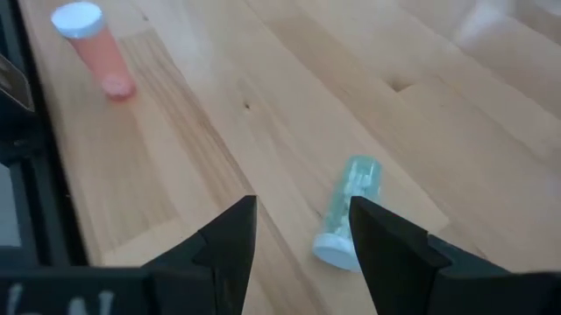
From the viewpoint of this photo, point (117, 218) is 167 millimeters away.
Point (157, 220) has a depth from the camera of 167 millimeters.
The Euclidean distance from point (293, 185) to point (542, 118) measures 203 millimeters.
Of point (185, 101) and point (293, 185), the one with the larger depth is point (185, 101).
